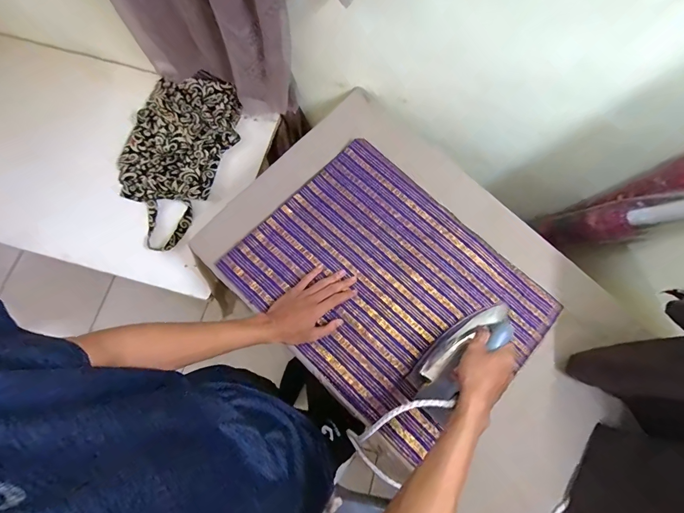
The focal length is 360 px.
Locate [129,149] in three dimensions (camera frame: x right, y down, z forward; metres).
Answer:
(-0.481, -0.242, 0.809)

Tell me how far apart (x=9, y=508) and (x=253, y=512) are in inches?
8.30

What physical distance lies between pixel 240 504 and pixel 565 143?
0.876 meters

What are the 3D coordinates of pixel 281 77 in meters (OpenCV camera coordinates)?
(-0.124, -0.365, 0.724)

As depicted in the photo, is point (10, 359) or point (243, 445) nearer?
point (10, 359)

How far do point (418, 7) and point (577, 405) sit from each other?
70.1 cm

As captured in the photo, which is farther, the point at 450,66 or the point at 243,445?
the point at 450,66

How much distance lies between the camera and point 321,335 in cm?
60.0

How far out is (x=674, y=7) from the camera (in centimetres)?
48.6

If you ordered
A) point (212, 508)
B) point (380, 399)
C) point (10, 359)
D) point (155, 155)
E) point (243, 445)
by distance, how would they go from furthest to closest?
point (155, 155) → point (380, 399) → point (243, 445) → point (212, 508) → point (10, 359)

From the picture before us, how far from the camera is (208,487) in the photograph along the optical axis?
331mm

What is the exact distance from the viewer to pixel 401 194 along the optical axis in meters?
0.680

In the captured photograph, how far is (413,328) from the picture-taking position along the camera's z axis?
619 mm

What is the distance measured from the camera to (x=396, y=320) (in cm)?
62.2

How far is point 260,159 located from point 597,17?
0.654 meters

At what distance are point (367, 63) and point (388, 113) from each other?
0.105 m

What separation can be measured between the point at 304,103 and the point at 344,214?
278mm

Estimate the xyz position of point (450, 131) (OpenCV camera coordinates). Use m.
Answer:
(0.228, -0.263, 0.749)

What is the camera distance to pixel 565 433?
612mm

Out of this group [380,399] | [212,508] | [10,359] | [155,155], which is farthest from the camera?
[155,155]

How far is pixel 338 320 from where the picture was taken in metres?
0.611

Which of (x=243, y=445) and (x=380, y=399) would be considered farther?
(x=380, y=399)

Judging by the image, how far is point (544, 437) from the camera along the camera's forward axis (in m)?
0.632
